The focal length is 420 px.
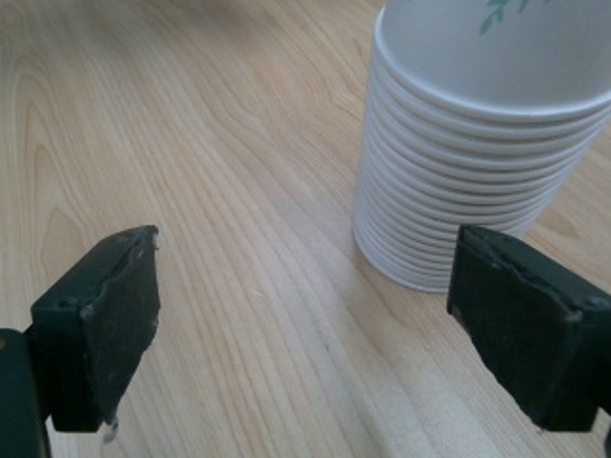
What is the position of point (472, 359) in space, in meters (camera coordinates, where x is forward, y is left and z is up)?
(0.172, -0.067, -0.053)

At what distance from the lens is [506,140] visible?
0.374 feet

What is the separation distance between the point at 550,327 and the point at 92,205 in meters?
0.223

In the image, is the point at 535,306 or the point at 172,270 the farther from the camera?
the point at 172,270

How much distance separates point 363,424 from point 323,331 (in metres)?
0.039

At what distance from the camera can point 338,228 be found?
8.26 inches

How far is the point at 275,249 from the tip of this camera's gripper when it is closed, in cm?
9.2

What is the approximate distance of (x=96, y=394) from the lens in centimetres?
6.5

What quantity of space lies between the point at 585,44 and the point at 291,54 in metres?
0.226

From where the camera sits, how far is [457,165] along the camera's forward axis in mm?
125

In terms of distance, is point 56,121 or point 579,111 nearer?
point 579,111

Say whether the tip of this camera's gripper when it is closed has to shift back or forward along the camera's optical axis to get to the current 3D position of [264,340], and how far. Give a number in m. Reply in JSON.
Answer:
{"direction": "forward", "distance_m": 0.065}

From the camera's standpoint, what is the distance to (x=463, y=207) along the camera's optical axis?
140 mm

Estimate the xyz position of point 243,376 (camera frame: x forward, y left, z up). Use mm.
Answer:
(170, 26, -61)

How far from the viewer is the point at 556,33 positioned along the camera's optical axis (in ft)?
0.310

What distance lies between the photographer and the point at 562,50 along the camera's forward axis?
0.318 ft

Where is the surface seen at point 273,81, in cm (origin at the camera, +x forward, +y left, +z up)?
(27.7, 2.2, 9.9)

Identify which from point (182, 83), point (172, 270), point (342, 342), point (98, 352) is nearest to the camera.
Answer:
point (98, 352)

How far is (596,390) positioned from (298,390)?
11.5 centimetres

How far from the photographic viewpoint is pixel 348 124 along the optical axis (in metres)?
0.251

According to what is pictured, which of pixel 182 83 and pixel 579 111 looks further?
pixel 182 83

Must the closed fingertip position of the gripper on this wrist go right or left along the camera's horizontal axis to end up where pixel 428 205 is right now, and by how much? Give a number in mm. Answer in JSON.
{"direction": "right", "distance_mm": 42}

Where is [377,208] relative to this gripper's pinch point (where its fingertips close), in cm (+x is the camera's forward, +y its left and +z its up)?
(5.3, -2.9, 1.4)

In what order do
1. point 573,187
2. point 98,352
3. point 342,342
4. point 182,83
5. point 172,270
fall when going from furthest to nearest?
1. point 182,83
2. point 573,187
3. point 172,270
4. point 342,342
5. point 98,352

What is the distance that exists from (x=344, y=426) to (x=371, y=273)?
67 millimetres

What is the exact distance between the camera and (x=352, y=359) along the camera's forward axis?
0.173 m

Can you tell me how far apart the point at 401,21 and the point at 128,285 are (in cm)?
9.5
